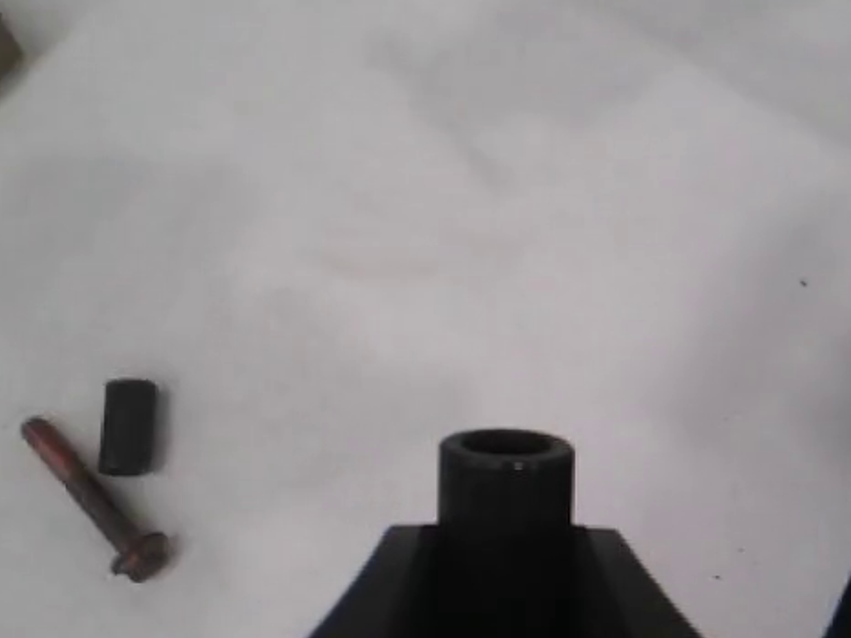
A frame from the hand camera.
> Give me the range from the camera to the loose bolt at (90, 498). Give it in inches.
approximately 12.4 in
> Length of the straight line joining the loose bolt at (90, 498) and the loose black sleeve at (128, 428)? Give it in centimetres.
approximately 2.7 cm
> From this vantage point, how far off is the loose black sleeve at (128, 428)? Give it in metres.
approximately 0.321 m
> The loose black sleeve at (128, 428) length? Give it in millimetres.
approximately 34 mm
